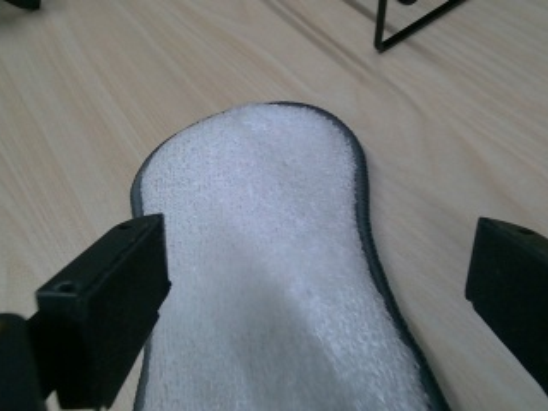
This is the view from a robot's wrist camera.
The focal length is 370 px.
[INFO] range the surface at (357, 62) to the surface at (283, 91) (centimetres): 4.2
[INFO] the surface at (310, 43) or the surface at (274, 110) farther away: surface at (310, 43)
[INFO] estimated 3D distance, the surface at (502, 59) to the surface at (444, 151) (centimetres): 6.5
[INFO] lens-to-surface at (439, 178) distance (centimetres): 15.5
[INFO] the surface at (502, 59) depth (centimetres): 18.0
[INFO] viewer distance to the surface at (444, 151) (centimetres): 16.1
